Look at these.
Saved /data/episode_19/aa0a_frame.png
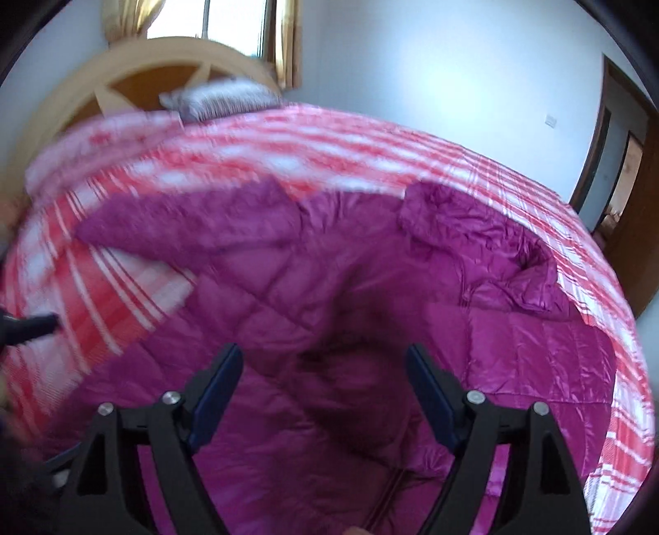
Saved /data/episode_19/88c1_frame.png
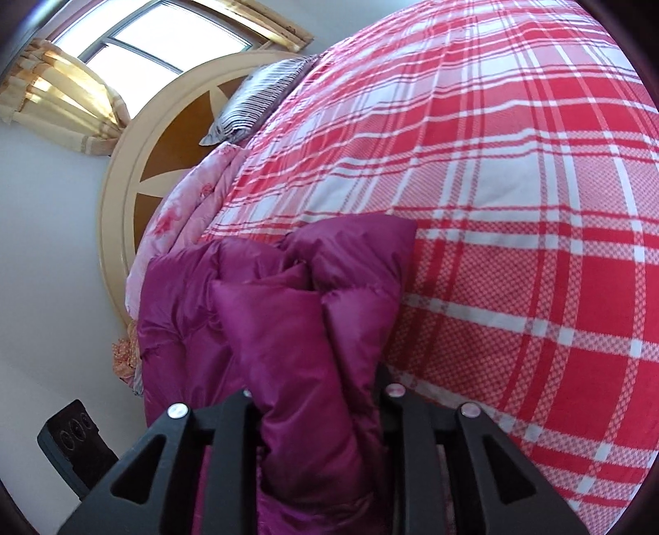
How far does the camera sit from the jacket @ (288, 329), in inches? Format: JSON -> {"value_in": 3.4}
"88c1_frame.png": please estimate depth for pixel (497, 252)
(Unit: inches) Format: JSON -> {"value_in": 4.1}
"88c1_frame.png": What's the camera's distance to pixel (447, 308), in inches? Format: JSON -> {"value_in": 4.5}
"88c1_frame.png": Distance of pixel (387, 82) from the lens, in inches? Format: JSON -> {"value_in": 10.1}
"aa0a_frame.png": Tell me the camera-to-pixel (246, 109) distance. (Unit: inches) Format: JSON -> {"value_in": 38.1}
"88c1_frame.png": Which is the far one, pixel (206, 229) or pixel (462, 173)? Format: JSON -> {"value": "pixel (206, 229)"}
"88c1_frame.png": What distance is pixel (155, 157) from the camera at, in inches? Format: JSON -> {"value_in": 33.2}
